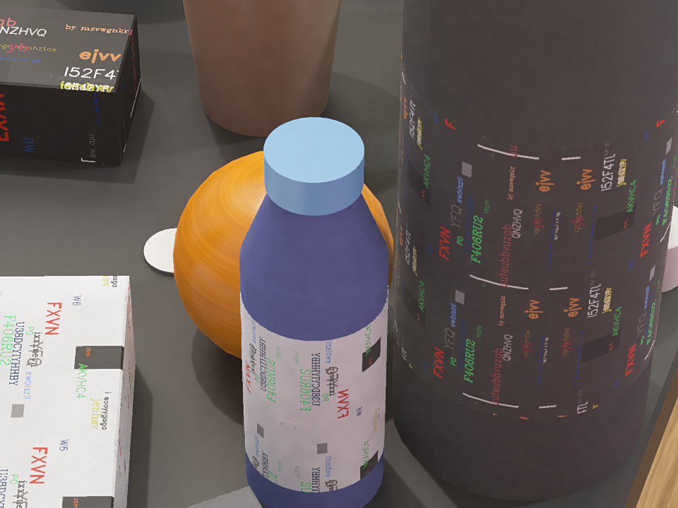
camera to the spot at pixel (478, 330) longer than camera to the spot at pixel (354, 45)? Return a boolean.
false

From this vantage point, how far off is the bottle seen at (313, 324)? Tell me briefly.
73.4 cm, roughly.

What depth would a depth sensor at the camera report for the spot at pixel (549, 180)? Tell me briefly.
The depth is 70.7 cm.

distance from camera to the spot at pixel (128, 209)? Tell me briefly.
I'd estimate 90.9 cm.

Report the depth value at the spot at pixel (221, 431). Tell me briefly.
About 82.6 cm from the camera.

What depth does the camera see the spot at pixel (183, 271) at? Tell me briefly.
About 82.1 cm from the camera.

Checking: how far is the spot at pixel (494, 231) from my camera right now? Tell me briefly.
The spot at pixel (494, 231) sits about 72.5 cm away.

